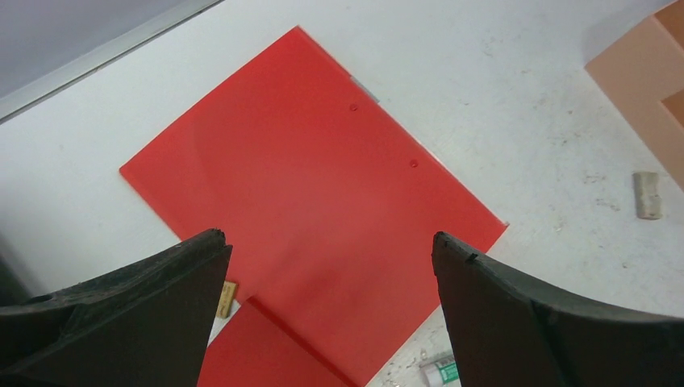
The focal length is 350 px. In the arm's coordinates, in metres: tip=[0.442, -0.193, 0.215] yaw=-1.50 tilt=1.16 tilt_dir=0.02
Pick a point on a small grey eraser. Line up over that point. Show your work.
Small grey eraser: pixel (647, 197)
Going straight down, the gripper lands at: (314, 270)
Gap right in the picture ≈ 0.374 m
Gap up in the picture ≈ 0.084 m
Picture right, in the arm's axes = (cos(yaw), sin(yaw)) = (cos(-1.50), sin(-1.50)) = (0.071, -0.997)
Picture up, in the arm's axes = (-sin(yaw), cos(yaw)) = (0.997, 0.071)
Move = gap right * picture right + gap up * picture up = 0.374 * (0.071, -0.997) + 0.084 * (0.997, 0.071) = (0.110, -0.367) m
Goal = tip + move = (0.442, -0.193) + (0.110, -0.367) = (0.552, -0.560) m
Distance to move = sqrt(0.110^2 + (-0.367)^2) = 0.383 m
Lined up before the move (within 0.02 m)? 0.383 >= 0.02, so no
